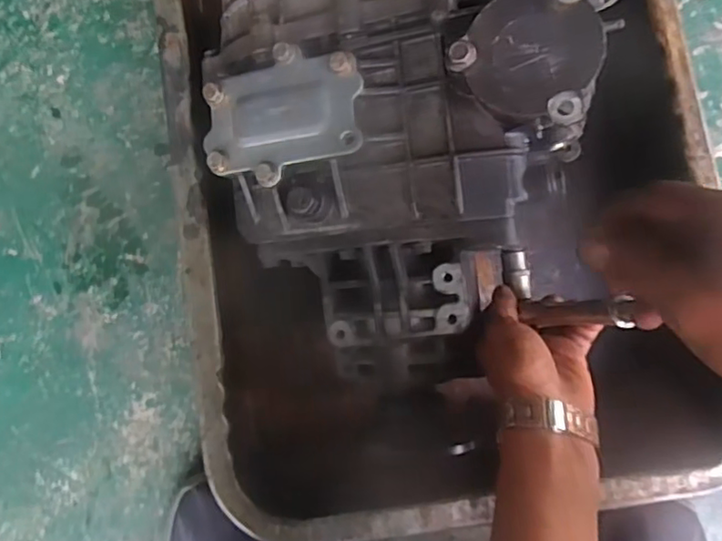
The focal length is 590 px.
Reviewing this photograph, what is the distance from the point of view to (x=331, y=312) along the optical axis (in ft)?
1.544

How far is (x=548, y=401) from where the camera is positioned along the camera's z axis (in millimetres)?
407

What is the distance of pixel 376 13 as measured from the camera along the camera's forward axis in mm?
412

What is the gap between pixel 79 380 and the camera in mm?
551

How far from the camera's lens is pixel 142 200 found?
0.562m

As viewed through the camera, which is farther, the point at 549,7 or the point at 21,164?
the point at 21,164

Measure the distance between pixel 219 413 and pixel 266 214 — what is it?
16.1 centimetres

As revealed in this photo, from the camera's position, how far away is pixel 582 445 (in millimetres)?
400

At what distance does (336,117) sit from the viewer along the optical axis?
1.341ft

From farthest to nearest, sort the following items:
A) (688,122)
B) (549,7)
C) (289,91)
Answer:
(688,122) → (289,91) → (549,7)

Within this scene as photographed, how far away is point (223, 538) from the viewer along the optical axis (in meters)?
0.517

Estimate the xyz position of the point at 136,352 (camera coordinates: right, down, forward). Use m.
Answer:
(-0.220, 0.078, 0.559)

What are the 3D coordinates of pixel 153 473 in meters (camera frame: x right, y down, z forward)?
(-0.199, 0.190, 0.559)

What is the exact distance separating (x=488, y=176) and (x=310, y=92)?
0.137 metres

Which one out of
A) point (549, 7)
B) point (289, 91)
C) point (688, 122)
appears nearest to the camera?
point (549, 7)

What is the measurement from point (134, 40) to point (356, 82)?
0.301 metres

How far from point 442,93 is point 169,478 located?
424mm

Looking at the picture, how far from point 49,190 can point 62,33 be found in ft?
0.545

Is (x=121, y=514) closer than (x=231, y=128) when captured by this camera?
No

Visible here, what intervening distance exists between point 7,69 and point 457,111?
461 millimetres

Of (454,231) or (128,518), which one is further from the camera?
(128,518)

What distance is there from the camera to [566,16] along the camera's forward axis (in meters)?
0.342

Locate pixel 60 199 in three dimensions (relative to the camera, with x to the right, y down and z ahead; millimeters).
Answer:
(-302, -72, 555)
